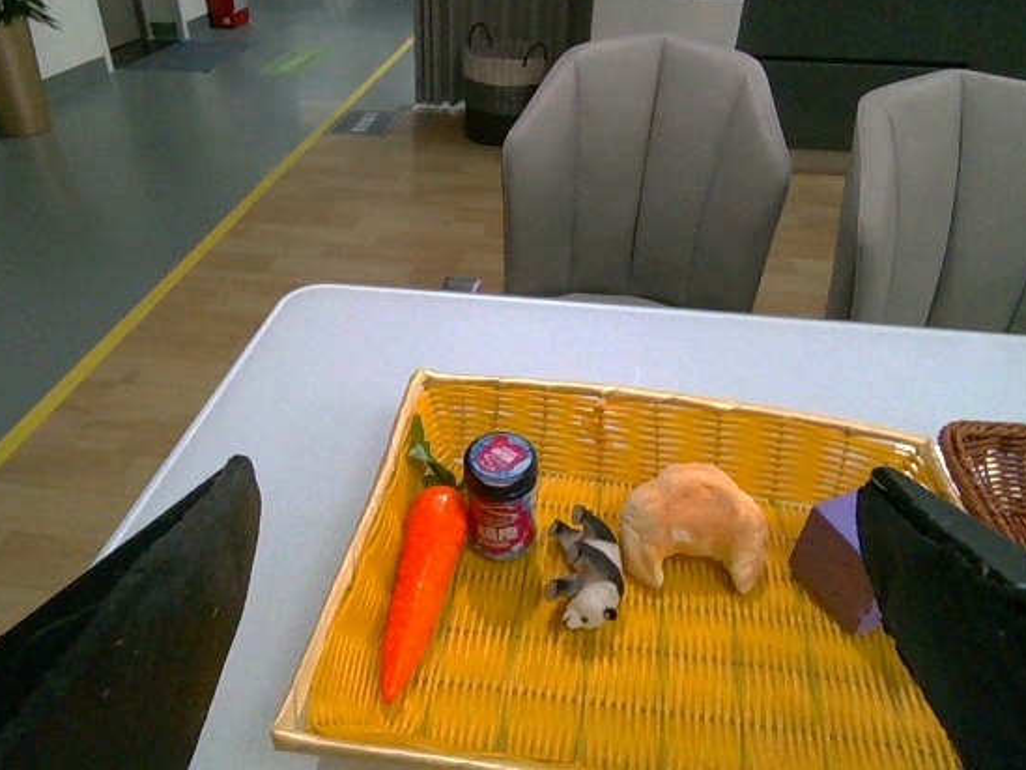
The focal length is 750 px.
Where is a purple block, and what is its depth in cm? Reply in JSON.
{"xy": [825, 559], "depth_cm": 45.8}
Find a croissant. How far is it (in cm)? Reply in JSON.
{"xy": [694, 524], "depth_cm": 47.5}
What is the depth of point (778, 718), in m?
0.408
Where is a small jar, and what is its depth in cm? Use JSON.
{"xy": [501, 496], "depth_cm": 45.4}
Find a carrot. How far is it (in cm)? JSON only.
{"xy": [423, 587], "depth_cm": 45.1}
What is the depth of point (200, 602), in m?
0.084
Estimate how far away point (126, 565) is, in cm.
7.7
